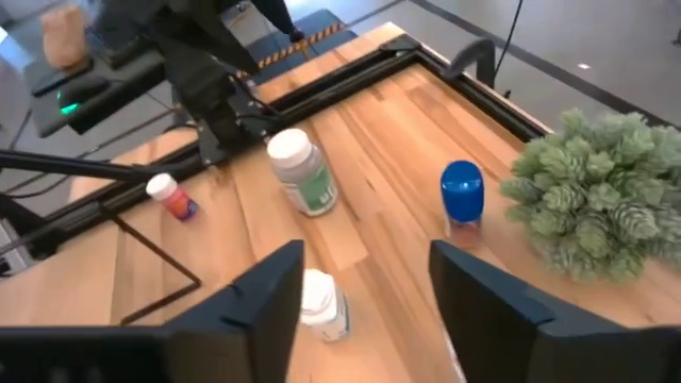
To keep the green spiky plant ball in view, which half of the photo should you cover, the right or left?
left
From the camera's view, which way would the blue-capped bottle at 462,186 have to be slid to move it away from the gripper, right or left?
right
If the blue-capped bottle at 462,186 is tapped gently on its right side as the camera sees it, so it shifts a bit, are the green spiky plant ball and the blue-capped bottle at 462,186 further apart or closer together afterwards?
further apart
